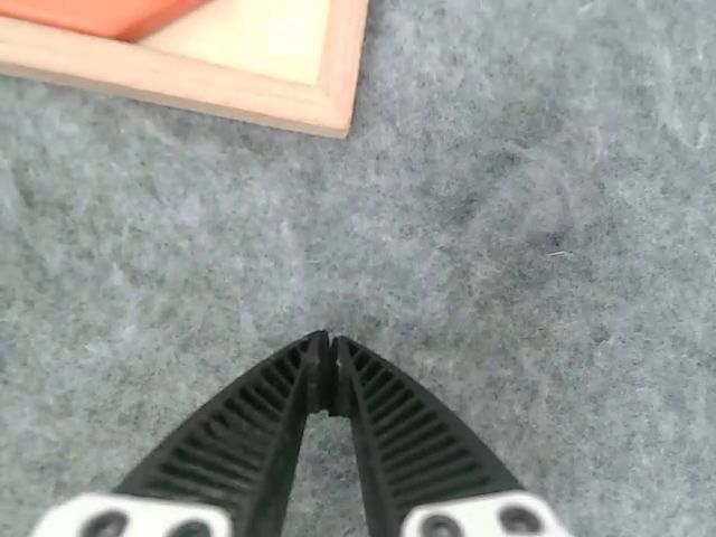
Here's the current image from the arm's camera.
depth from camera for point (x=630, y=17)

15.7 cm.

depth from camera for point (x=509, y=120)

14.7 cm.

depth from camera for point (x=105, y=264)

12.3 cm.

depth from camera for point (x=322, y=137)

13.6 cm.

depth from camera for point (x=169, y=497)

7.5 cm.

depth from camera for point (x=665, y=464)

15.1 cm.

